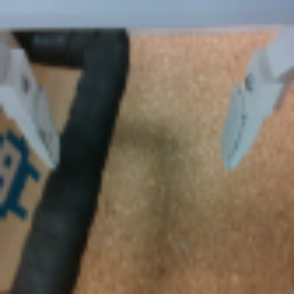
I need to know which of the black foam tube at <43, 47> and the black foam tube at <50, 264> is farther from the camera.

The black foam tube at <43, 47>.

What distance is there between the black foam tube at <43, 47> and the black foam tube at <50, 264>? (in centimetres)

16.1 cm.

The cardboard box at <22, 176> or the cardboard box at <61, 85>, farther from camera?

The cardboard box at <61, 85>.

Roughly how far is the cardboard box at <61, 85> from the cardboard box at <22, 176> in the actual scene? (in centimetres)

9.4 cm.

